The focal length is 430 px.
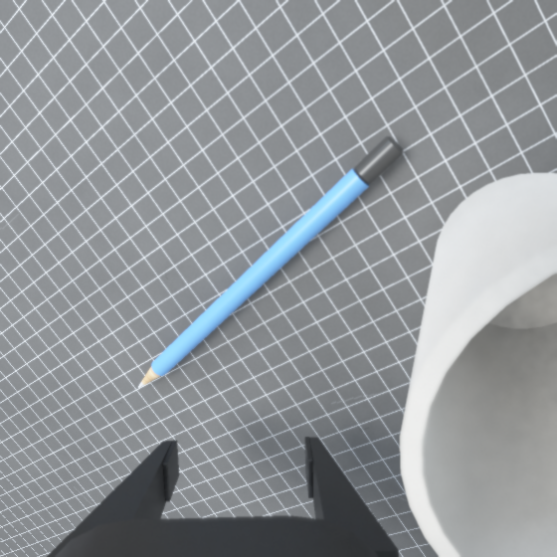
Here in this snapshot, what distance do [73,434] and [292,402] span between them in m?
0.12

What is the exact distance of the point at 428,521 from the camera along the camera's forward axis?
67mm

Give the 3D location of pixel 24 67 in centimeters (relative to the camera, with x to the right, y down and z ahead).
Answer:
(-9.2, -7.6, 15.7)

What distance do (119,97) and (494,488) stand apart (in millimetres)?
158

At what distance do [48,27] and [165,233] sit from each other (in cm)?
8.0

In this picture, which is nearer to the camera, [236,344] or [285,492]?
[236,344]

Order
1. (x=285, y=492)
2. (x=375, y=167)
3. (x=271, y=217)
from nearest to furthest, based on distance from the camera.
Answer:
(x=375, y=167) → (x=271, y=217) → (x=285, y=492)

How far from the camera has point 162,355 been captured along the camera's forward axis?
0.588ft

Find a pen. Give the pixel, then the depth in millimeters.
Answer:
(279, 253), 149 millimeters

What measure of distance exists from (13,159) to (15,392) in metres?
0.12

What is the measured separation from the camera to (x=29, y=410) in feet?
0.73

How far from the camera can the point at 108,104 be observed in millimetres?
154

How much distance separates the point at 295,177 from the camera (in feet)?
0.48

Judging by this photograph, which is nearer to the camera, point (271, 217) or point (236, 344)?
point (271, 217)

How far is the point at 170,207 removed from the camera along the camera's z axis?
162 millimetres

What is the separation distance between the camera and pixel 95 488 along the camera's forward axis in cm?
23.1

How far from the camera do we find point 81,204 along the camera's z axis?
171mm

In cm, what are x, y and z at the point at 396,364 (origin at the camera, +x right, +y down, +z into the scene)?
(4.4, 3.2, 16.1)
